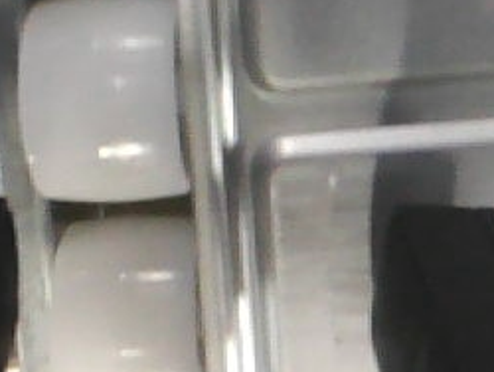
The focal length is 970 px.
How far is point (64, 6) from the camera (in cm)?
12.7
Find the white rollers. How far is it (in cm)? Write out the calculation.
Pixel: (101, 92)
Endpoints: (20, 104), (176, 91)
Size in the image = sqrt((176 - 20)^2 + (104 - 91)^2) = 157 px
Physical size ≈ 2.1 cm
Distance = focal length * physical size / size in the image = 970 * 2.1 / 157 = 13.0 cm
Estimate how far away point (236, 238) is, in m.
0.12
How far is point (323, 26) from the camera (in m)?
0.12
